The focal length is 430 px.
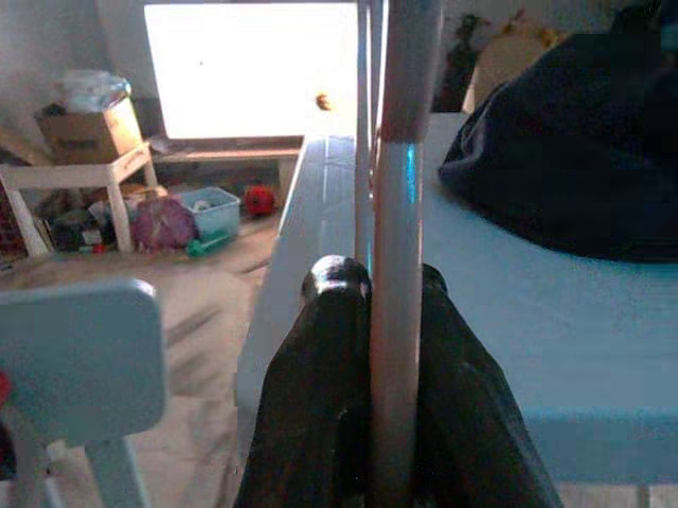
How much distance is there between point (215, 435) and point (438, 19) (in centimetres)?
114.2

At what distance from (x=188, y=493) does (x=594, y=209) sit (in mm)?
967

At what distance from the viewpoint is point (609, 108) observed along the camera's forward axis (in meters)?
0.306

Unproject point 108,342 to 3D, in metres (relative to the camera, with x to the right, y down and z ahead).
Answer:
(-0.233, 0.087, 0.426)

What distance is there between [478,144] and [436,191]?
5.7cm

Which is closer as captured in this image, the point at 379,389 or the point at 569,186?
the point at 379,389

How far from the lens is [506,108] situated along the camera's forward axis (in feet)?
1.108

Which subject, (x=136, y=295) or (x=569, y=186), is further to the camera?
(x=136, y=295)

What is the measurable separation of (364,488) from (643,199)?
29.5 centimetres

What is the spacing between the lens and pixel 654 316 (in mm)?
222

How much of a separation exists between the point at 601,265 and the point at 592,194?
50 millimetres

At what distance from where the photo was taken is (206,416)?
1101 mm

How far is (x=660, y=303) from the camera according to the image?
0.234m

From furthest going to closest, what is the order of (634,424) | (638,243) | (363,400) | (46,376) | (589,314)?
(46,376), (638,243), (589,314), (634,424), (363,400)

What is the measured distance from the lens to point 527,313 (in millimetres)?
225

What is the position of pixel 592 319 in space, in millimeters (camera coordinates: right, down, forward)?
(129, 33, 220)

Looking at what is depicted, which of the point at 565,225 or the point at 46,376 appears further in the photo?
the point at 46,376

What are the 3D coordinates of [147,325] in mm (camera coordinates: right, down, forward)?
(-197, 71, 432)

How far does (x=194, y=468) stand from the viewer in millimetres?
967

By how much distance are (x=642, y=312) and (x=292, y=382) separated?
0.233 metres

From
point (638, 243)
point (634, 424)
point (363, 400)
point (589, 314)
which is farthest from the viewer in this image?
point (638, 243)

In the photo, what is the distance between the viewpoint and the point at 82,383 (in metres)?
0.432

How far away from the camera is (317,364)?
0.202 feet
